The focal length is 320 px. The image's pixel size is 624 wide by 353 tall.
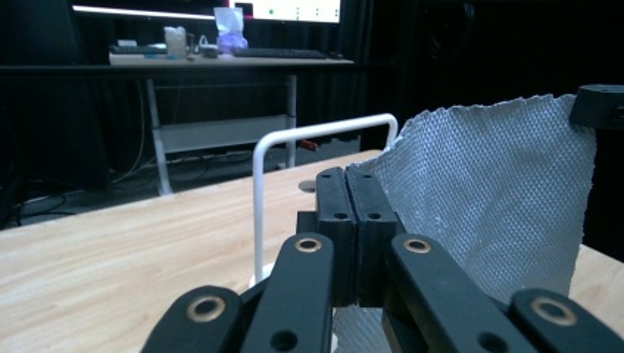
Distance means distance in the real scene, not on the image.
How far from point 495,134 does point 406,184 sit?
0.07m

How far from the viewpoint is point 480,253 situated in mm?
200

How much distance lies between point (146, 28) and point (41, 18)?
0.46 m

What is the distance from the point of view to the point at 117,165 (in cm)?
181.2

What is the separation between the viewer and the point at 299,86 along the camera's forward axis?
2239 millimetres

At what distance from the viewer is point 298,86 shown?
2232 millimetres

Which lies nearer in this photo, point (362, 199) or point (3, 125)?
point (362, 199)

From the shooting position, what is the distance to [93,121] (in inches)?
51.80

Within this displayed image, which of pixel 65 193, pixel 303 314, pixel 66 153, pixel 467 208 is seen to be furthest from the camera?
pixel 65 193

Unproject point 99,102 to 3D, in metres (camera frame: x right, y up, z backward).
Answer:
(-1.122, 0.394, -1.670)

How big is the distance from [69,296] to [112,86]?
1682 millimetres

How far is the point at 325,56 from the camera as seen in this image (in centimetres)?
156.9

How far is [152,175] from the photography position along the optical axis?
1.90m

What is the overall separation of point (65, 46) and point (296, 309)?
162.6cm

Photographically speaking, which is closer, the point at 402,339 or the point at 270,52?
the point at 402,339

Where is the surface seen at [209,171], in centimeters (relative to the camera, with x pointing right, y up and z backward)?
(-64.2, 3.5, -199.8)

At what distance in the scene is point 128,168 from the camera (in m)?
1.85

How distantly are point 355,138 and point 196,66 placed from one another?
1.82 metres

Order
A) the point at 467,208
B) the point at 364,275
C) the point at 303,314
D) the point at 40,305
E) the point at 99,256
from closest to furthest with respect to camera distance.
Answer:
the point at 303,314 < the point at 364,275 < the point at 467,208 < the point at 40,305 < the point at 99,256

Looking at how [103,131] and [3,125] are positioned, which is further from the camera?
[103,131]

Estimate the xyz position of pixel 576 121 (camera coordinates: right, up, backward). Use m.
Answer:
(0.167, 0.035, -0.201)

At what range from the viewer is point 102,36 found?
5.233 ft

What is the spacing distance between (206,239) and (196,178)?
5.196 ft
